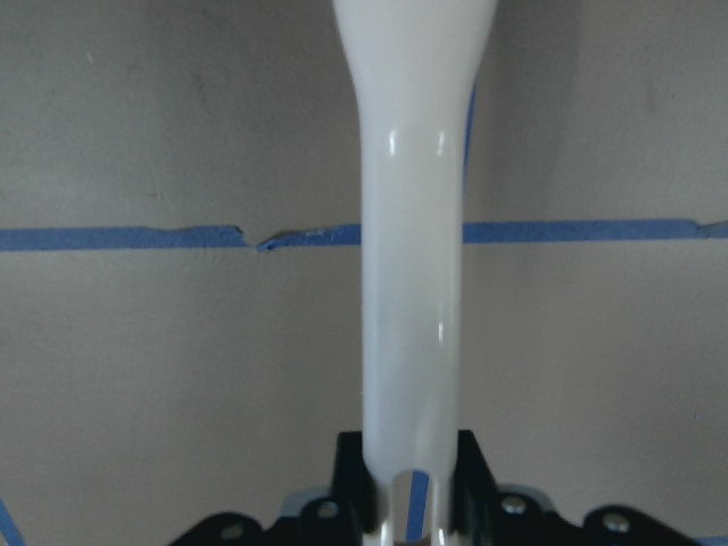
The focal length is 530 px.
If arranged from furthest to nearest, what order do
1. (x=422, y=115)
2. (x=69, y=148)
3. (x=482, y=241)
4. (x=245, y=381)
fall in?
(x=245, y=381), (x=482, y=241), (x=69, y=148), (x=422, y=115)

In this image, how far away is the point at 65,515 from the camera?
0.987ft

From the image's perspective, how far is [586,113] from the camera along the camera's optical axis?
0.643 feet

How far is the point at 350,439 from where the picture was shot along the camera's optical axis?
0.492ft

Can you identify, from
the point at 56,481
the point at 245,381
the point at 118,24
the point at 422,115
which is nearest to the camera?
the point at 422,115

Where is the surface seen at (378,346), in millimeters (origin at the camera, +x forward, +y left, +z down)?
(132, -2, 19)

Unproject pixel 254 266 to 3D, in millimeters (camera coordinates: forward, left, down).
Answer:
(222, 49, -1)

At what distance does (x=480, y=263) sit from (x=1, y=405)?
0.239 m

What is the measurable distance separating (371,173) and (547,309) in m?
0.148

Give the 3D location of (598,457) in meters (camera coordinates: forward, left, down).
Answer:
(0.301, -0.131, 0.108)

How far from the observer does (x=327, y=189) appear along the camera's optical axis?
0.206 metres

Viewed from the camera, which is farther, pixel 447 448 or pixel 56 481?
pixel 56 481

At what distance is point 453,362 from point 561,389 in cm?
16.1

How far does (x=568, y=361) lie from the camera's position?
0.854ft

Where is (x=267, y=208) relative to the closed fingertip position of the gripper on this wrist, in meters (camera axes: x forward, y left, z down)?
(0.049, 0.052, -0.084)

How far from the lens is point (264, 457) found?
11.21 inches

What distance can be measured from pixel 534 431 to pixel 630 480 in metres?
0.082

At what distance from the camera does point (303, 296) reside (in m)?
0.232

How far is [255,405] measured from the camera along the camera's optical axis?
264 millimetres

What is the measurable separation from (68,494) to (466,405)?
0.741 feet

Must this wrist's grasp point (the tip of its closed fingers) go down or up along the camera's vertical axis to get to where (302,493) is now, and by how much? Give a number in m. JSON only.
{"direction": "down", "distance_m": 0.069}

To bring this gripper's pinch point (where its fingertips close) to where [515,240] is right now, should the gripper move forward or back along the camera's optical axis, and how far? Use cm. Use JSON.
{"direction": "forward", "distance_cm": 6.3}

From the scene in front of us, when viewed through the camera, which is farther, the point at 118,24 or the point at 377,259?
the point at 118,24

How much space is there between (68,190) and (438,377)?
15.9cm

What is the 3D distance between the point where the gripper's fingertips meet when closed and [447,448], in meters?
0.028

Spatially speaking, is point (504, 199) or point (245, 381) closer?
point (504, 199)

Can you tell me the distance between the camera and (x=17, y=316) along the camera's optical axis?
228 millimetres
